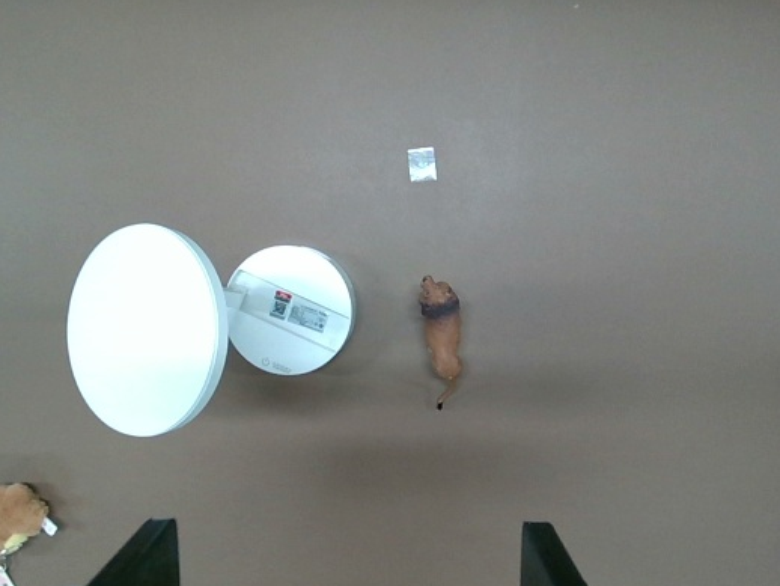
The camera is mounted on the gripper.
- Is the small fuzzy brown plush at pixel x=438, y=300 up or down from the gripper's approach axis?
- Up.
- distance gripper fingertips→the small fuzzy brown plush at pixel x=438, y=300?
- About 0.325 m.
